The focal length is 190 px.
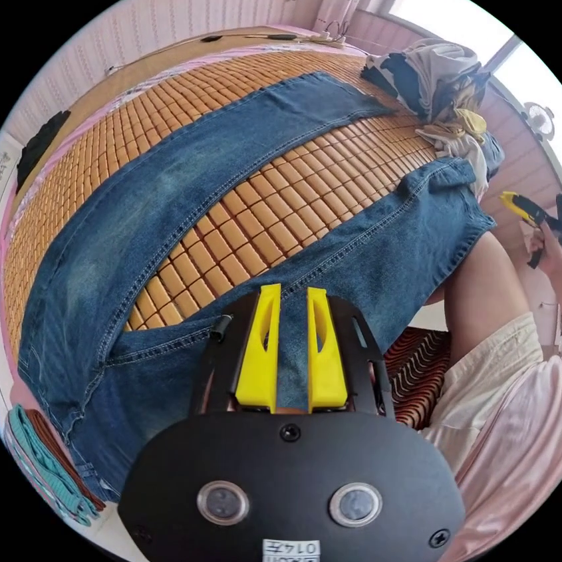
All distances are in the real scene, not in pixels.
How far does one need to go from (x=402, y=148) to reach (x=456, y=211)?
23.3 centimetres

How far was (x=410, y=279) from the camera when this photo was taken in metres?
0.31

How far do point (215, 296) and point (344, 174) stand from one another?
0.34 meters

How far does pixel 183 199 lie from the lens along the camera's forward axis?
0.29 meters

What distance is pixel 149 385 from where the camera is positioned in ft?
0.73

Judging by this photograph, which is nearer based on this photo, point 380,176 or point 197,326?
point 197,326

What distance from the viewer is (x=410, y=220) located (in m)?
0.32

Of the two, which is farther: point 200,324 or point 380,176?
point 380,176

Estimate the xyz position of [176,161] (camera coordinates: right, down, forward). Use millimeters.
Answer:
(-221, -245, 310)

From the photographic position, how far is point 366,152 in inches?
14.06

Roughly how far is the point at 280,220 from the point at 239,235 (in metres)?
0.07

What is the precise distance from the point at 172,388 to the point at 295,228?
321mm

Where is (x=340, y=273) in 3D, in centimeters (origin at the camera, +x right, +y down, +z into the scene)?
(9.4, -1.2, 28.8)

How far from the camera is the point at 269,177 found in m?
0.32

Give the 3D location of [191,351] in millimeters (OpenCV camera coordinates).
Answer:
(-129, 99, 240)

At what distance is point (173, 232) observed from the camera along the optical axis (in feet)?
0.90

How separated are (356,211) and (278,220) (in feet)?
0.50

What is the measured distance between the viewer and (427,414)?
0.828 ft

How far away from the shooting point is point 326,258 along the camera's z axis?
292 millimetres

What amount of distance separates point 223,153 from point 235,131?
0.271ft

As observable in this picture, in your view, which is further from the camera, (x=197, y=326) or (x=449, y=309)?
(x=449, y=309)
